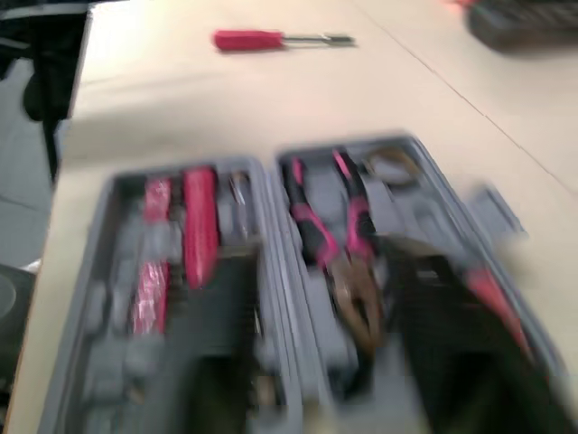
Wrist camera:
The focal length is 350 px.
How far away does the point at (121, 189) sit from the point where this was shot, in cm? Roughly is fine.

27

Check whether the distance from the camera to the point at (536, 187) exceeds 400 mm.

No

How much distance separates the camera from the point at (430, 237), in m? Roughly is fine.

0.23

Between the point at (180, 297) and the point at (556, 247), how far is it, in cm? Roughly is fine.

24

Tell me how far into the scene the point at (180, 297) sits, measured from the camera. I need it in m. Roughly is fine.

0.21

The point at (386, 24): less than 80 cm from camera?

Yes

